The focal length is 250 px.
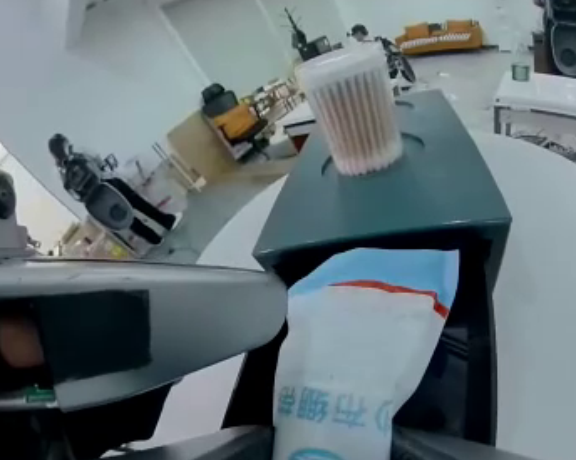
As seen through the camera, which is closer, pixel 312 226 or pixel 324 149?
pixel 312 226

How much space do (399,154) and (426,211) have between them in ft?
0.22

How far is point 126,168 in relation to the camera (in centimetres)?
306.4

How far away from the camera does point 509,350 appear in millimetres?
110

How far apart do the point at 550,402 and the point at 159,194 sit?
3.61 m

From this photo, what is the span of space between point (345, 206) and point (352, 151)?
1.66 inches

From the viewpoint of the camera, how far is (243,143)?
3.95 metres

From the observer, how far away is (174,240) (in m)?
2.98

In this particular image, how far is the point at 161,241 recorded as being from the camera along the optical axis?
3.13m

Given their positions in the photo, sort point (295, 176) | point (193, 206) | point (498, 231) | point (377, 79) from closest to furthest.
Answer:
1. point (498, 231)
2. point (377, 79)
3. point (295, 176)
4. point (193, 206)

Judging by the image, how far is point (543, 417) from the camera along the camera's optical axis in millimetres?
72

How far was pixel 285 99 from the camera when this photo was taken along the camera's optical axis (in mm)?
4500

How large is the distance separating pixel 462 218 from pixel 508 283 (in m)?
0.08

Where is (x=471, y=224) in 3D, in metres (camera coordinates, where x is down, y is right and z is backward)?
(-0.007, 0.088, -0.109)

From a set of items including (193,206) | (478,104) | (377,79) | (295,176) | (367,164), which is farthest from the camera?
(193,206)

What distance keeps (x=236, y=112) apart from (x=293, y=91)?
1.44 meters

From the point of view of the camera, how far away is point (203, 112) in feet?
12.02

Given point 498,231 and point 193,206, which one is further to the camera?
point 193,206

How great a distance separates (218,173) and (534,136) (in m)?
3.60

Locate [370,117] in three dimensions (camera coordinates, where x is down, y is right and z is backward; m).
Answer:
(-0.074, 0.050, -0.160)

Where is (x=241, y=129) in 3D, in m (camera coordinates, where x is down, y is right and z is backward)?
(-1.419, -0.653, -3.703)

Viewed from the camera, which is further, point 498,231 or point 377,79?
point 377,79

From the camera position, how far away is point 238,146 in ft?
12.91
